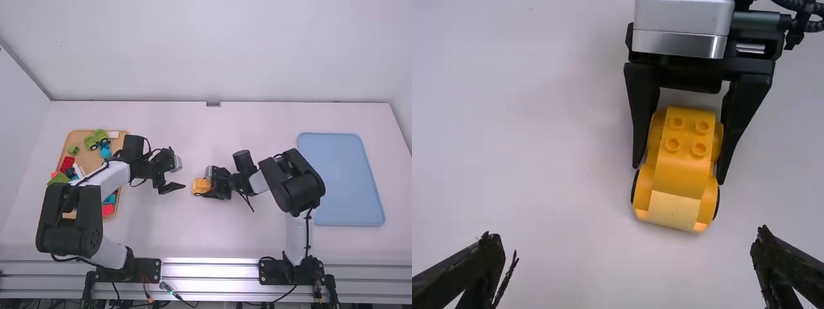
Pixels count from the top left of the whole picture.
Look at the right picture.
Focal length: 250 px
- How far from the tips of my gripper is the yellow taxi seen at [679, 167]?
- I estimate 80 mm.
